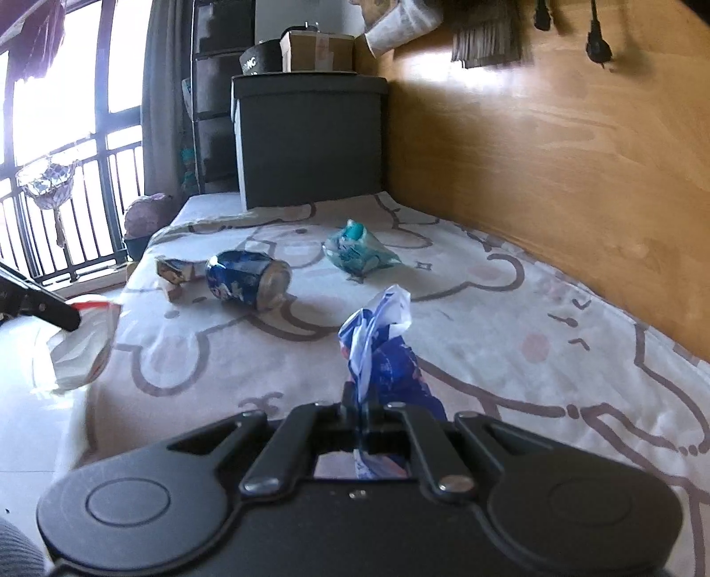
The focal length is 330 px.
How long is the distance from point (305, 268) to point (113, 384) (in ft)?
1.015

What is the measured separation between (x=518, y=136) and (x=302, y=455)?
1.691 feet

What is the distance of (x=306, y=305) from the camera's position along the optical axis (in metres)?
0.376

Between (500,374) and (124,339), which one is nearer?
(500,374)

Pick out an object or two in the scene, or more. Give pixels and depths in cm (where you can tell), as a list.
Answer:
- dark storage box (309,142): 70.1 cm
- wooden wall (555,133): 35.0 cm
- balcony railing (68,260)

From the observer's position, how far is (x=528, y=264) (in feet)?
1.423

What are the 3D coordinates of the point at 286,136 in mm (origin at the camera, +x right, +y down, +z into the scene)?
(-177, -397, 675)

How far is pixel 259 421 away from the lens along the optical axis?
0.080 meters

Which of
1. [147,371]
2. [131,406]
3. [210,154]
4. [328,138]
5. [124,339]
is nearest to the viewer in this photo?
[131,406]

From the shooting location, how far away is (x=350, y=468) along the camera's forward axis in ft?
0.622

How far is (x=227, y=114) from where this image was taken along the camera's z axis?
1.170 meters

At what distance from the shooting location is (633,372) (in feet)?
0.776

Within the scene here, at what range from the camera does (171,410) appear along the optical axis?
22.6 cm

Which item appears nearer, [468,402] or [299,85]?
[468,402]

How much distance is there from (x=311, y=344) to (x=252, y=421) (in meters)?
0.230

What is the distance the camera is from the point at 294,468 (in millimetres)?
60

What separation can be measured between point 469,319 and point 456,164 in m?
0.368

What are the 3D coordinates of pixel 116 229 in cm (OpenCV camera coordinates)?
(-167.1, -53.2, 172.7)
